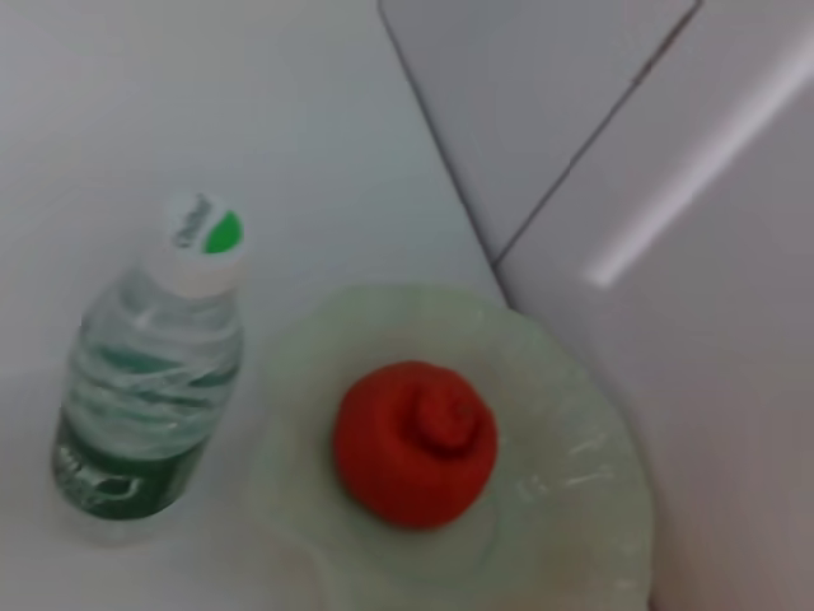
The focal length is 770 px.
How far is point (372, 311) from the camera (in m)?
0.414
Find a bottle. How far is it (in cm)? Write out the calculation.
Location: (154, 363)
Endpoints: (77, 334), (228, 399)
Size in the image = √((228 - 77)² + (399 - 334)²) = 164 px
True size ≈ 5.6 cm
Distance = focal length · true size / size in the image = 770 · 5.6 / 164 = 26.3 cm
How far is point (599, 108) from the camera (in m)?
0.476
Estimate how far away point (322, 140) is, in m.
0.562
